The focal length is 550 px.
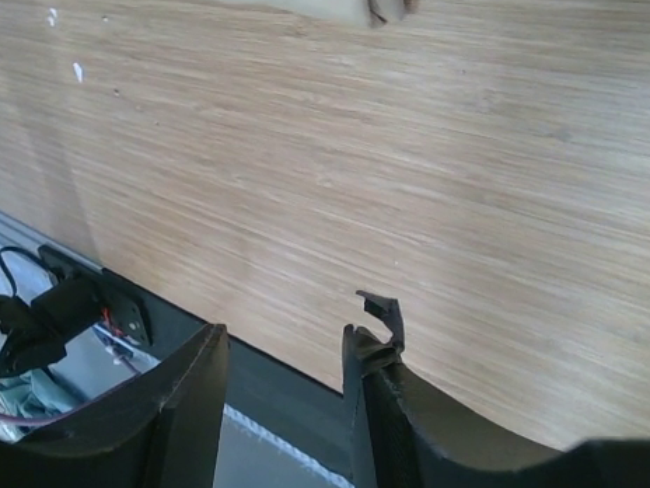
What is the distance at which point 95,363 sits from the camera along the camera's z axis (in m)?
0.760

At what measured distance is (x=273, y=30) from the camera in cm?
30.2

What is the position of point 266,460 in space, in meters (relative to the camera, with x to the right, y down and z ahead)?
(-0.063, 0.233, 0.578)

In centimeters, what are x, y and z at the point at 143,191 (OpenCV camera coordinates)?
(-15.6, -4.5, 46.4)

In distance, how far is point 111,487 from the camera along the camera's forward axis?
5.4 cm

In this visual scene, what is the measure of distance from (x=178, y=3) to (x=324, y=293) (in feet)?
0.686

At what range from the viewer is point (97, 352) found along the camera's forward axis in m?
0.735

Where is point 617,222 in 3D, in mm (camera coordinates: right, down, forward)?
(127, -9, 245)

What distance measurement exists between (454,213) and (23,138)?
47.2cm

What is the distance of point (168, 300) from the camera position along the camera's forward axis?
1.765 ft

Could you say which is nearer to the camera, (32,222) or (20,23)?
(20,23)

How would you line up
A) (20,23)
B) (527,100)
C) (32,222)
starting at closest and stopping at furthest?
(527,100), (20,23), (32,222)

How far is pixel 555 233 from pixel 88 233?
47.5 centimetres

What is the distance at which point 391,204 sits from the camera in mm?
313

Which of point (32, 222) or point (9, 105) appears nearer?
point (9, 105)

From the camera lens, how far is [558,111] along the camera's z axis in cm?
23.7

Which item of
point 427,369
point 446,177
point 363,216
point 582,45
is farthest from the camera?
point 427,369

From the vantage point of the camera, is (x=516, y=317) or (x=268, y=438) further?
(x=268, y=438)

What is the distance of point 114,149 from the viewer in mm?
459

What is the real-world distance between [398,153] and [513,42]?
8.0 centimetres

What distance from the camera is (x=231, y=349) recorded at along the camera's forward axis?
1.655 feet

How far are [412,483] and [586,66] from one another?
0.205m

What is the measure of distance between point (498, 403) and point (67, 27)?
408 millimetres
